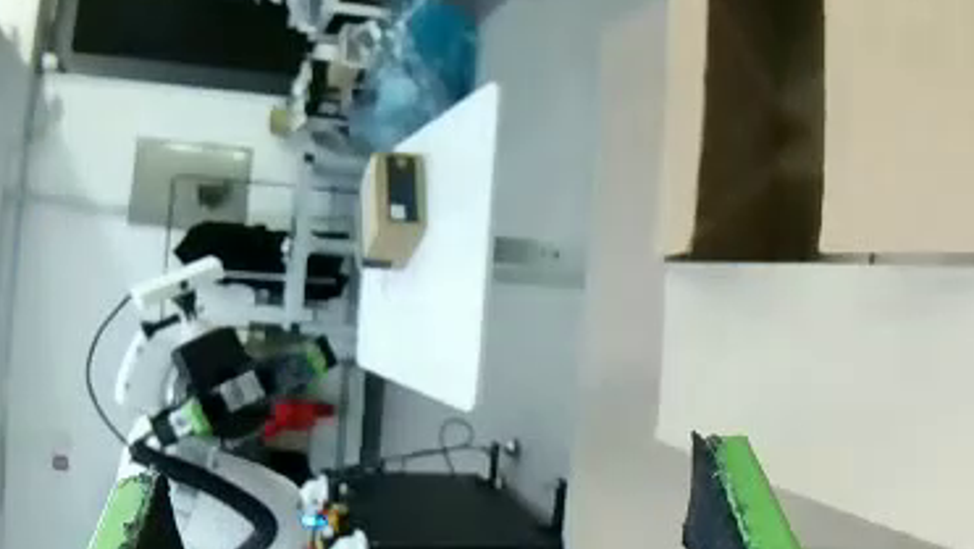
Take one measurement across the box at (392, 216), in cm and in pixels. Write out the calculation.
Physical size ≈ 24.6 cm
Endpoints: (392, 153), (392, 266)
Size in pixels = 266 − 153 = 113 px
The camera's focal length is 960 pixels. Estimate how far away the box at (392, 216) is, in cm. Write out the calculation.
Depth = focal length × physical size / size in pixels = 960 × 24.6 / 113 = 209.0 cm
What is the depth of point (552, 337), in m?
3.149
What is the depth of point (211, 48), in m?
5.781
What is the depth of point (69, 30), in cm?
555.2
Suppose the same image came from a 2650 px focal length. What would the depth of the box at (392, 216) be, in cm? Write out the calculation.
Depth = focal length × physical size / size in pixels = 2650 × 24.6 / 113 = 576.9 cm
